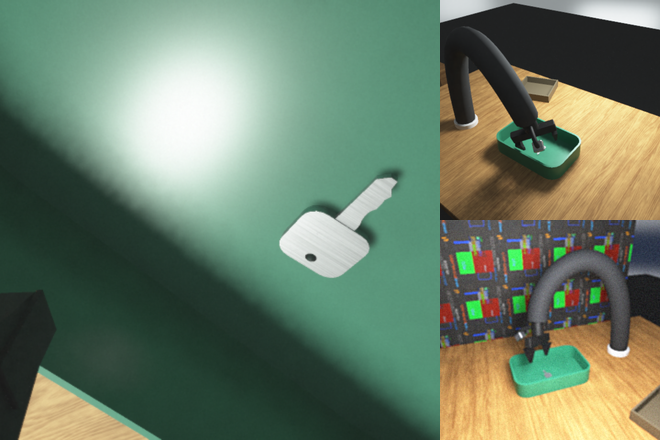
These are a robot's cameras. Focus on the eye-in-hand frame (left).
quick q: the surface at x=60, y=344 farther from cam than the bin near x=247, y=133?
yes

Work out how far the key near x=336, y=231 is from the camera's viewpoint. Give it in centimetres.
Estimated at 14.9 centimetres.

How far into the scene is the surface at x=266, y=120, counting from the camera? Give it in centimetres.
Somewhere near 13.4 centimetres.

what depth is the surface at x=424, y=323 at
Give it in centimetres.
About 16.7 centimetres from the camera.

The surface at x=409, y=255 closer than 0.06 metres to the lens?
no

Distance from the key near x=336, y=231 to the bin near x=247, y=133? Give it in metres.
About 0.041 metres, straight-line.

